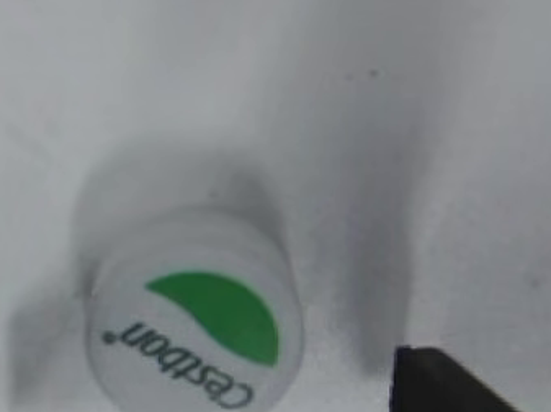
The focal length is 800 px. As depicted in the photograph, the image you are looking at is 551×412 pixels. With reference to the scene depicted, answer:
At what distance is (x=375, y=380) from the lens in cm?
12.5

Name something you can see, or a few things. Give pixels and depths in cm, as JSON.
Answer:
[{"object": "cap", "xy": [192, 316], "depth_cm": 10.6}]

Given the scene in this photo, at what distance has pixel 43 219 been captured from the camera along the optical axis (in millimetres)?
112

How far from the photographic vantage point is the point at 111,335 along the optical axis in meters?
0.106

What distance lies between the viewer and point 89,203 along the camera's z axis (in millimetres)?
111

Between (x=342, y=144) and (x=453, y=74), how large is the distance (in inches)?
0.65

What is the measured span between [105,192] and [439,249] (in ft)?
0.158

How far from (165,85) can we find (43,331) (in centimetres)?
4.2

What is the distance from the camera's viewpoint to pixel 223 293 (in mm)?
105

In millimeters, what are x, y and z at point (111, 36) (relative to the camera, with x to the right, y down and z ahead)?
(-21, -22, 103)

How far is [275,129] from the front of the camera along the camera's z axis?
10.9 cm

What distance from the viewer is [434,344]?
0.124 meters

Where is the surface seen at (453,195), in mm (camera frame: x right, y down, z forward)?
(25, -1, 115)

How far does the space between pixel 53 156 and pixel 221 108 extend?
0.024 m

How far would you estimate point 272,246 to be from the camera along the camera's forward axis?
113 millimetres
